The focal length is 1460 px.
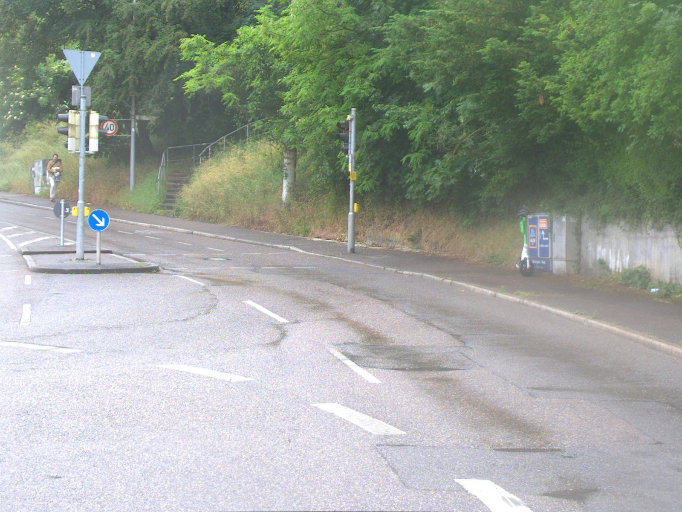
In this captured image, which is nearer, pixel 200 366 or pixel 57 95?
pixel 200 366

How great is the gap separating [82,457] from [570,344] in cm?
886

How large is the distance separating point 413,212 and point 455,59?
10.0 m

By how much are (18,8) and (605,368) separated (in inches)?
1644

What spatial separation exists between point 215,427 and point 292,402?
1.25m

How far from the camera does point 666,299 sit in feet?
69.8

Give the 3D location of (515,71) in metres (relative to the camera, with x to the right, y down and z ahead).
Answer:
(3.04, -3.18, 25.43)

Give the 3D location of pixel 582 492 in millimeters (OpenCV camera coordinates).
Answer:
(1382, 1344, 8399)

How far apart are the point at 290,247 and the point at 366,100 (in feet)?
13.6

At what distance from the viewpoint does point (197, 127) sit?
5381 centimetres

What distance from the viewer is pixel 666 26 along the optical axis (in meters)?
20.0

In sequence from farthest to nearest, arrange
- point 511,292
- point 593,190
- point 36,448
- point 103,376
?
point 593,190 > point 511,292 > point 103,376 > point 36,448

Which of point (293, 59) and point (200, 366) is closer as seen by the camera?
point (200, 366)

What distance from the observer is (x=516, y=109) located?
26225 millimetres

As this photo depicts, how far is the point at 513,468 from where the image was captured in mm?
9085

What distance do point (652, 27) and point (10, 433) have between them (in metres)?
12.9

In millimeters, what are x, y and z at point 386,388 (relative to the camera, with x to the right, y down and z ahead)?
(396, 1135, 12663)

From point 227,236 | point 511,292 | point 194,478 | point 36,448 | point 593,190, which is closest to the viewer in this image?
point 194,478

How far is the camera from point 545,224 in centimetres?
2808

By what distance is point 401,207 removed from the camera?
36774 millimetres

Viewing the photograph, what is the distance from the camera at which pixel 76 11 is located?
54.2 m

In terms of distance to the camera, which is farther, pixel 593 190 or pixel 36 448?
pixel 593 190

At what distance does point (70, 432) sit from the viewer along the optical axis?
33.5ft
